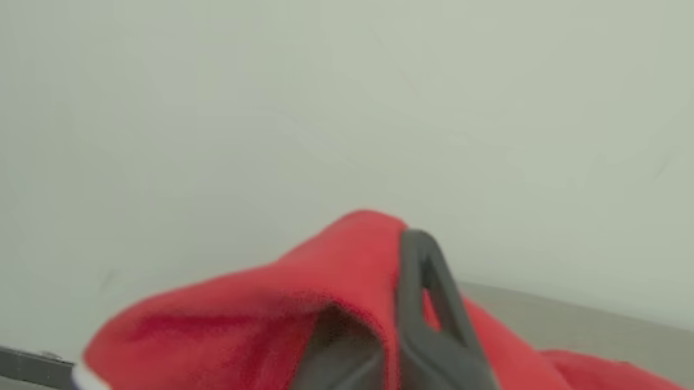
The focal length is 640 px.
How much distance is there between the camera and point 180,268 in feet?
2.190

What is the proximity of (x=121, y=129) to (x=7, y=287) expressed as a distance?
25.3 cm

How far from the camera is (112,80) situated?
0.589 m

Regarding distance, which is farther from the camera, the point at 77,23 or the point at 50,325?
the point at 50,325

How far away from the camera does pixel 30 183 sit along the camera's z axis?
0.649 meters

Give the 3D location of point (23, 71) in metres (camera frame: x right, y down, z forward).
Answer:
(-0.295, -0.113, 0.598)

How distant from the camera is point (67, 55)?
0.585m

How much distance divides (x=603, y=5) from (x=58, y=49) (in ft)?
1.520

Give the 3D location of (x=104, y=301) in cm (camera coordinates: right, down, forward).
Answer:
(-26.4, 11.7, 70.2)

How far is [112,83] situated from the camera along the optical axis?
590 millimetres

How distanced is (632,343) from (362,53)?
1.085 ft

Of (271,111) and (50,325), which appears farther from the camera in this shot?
(50,325)

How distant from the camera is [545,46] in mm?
520

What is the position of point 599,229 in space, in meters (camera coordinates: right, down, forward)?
(0.231, 0.032, 0.581)

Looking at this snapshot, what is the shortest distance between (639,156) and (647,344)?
0.160 m

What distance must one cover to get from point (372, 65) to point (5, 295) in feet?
1.602

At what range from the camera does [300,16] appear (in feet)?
1.772

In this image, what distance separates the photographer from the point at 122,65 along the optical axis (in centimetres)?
58.2

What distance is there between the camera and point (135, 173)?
62.7 centimetres

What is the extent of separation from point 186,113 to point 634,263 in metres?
0.436
